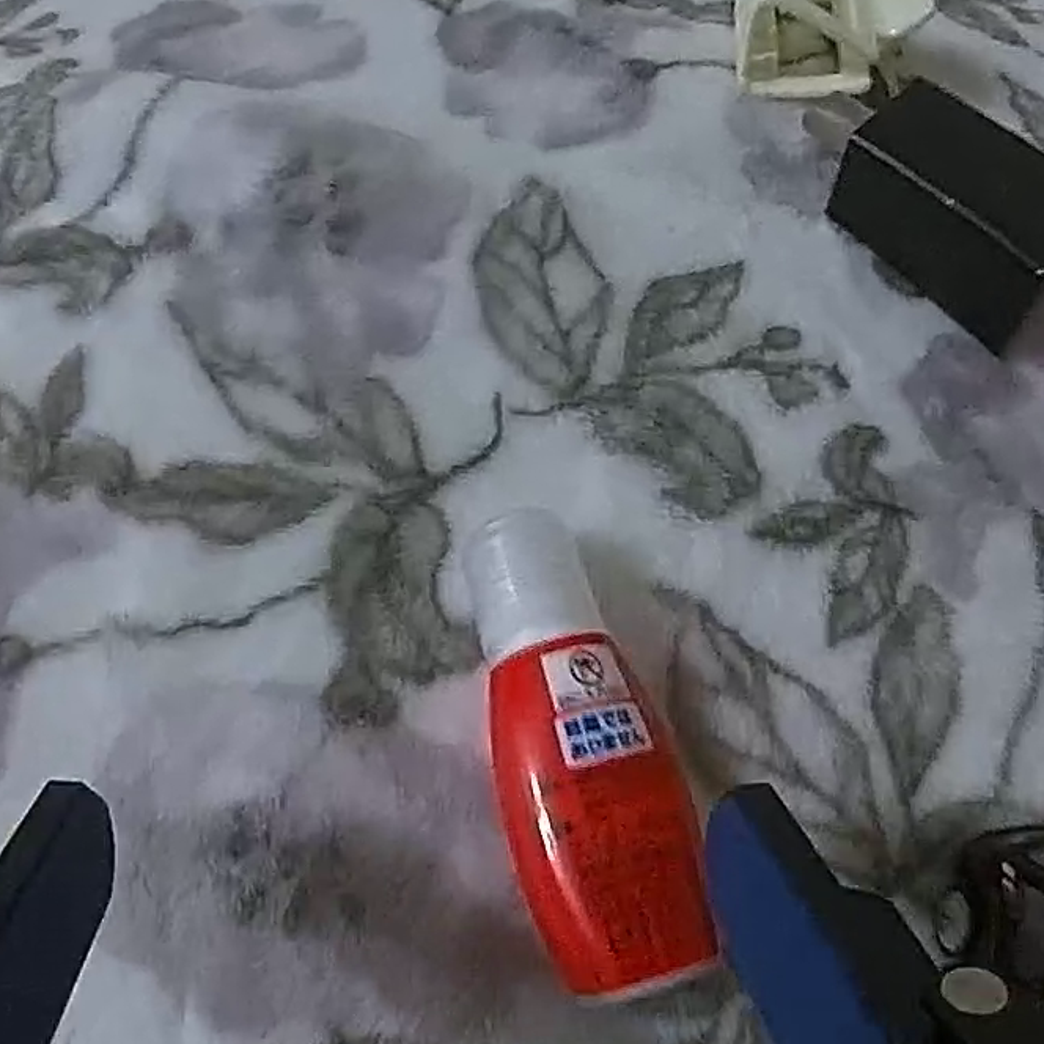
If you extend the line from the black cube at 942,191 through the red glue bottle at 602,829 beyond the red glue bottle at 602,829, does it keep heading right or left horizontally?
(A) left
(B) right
(A) left
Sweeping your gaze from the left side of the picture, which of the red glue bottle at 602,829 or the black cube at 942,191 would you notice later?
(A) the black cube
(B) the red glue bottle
(A) the black cube
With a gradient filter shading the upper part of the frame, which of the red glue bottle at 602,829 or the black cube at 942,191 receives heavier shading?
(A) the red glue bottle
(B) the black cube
(B) the black cube
